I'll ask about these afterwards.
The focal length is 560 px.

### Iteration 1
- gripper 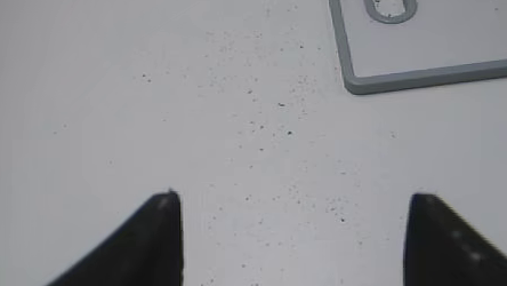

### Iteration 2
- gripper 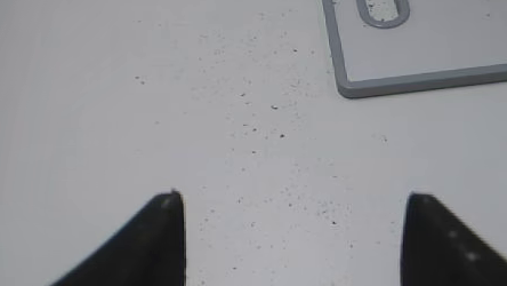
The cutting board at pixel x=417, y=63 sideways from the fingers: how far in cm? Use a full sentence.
In the left-right direction, the cutting board at pixel x=417, y=63 is displaced from the claw by 9.5 cm to the right.
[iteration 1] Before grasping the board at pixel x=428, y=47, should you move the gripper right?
yep
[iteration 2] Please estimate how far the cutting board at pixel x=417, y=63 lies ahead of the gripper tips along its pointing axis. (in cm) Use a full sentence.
The forward distance from the fingertips along the tool axis to the cutting board at pixel x=417, y=63 is 29.4 cm.
